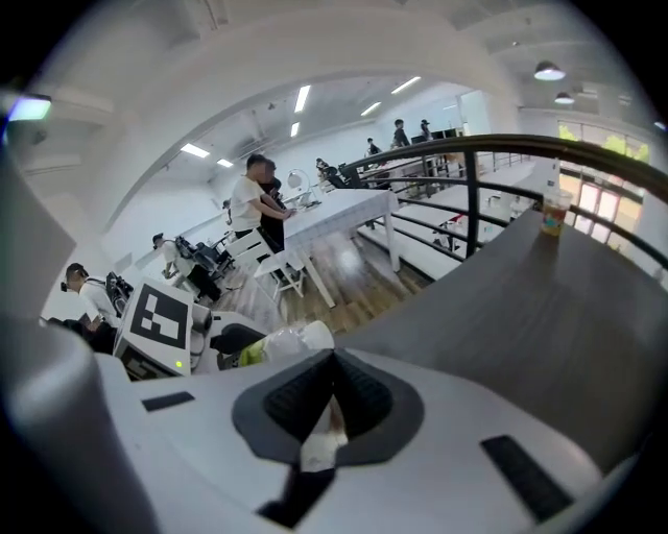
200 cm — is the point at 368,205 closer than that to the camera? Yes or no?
Yes
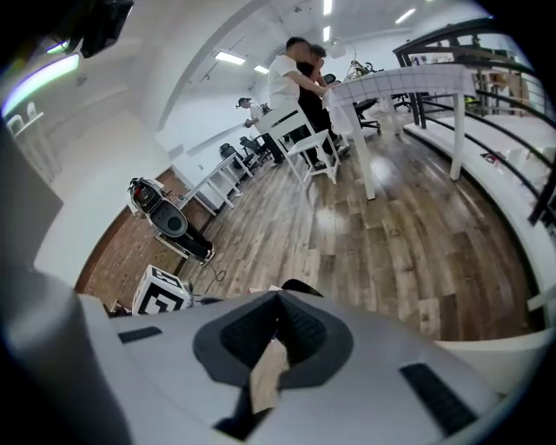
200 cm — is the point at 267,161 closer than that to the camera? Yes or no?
No
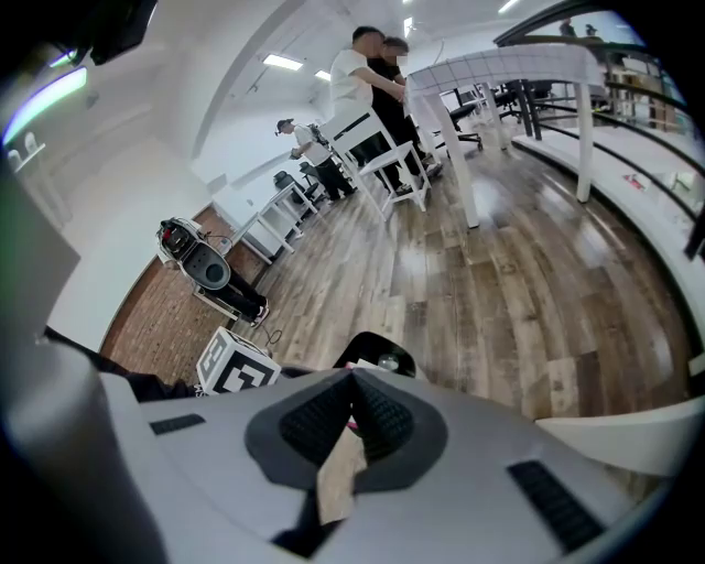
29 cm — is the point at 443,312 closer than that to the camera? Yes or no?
No
